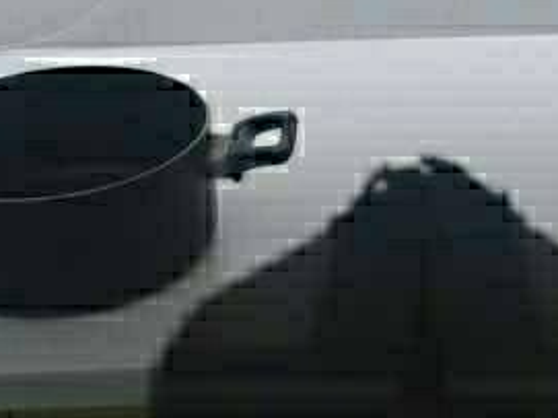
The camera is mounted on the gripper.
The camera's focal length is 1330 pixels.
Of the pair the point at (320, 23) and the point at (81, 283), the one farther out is the point at (320, 23).
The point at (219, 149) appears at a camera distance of 93.3 centimeters.
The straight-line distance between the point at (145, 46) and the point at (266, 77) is 14.8 centimeters.
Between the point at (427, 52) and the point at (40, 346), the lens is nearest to the point at (40, 346).
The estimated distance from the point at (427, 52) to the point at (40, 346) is 51.3 centimeters.
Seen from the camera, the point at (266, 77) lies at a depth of 119.1 centimeters.
